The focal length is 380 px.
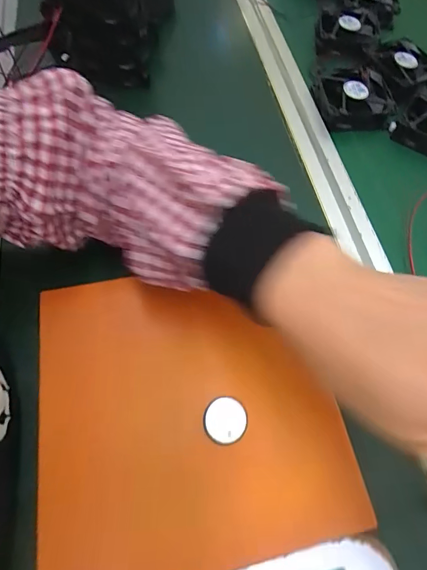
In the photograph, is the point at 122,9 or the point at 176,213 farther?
the point at 122,9

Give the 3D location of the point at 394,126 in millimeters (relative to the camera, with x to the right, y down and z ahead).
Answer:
(214, -187, 421)

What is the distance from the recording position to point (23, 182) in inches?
9.06

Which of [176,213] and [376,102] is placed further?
[376,102]

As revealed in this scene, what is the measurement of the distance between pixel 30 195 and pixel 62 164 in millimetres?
28

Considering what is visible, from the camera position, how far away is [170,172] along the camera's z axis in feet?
0.729

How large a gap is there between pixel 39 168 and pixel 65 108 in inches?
1.66

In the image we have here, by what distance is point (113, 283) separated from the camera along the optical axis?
1.017ft

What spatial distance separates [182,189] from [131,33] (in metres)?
0.286

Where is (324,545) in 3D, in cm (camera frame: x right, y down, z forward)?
(6.9, 15.9, 24.7)

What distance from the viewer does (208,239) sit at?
0.208 m

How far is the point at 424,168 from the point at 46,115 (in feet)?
1.293

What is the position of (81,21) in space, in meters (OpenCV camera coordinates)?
(-0.133, -0.266, 0.369)

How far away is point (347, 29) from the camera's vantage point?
18.29 inches

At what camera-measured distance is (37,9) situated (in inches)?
14.79

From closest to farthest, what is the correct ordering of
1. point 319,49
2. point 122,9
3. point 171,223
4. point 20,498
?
point 171,223, point 20,498, point 122,9, point 319,49

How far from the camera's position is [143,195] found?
0.219 metres

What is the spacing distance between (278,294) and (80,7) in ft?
1.182

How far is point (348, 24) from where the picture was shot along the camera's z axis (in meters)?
0.462

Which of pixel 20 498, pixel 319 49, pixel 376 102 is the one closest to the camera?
pixel 20 498

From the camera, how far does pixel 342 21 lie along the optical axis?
18.09 inches

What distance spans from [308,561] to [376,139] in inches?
15.85

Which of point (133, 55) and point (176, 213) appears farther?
point (133, 55)
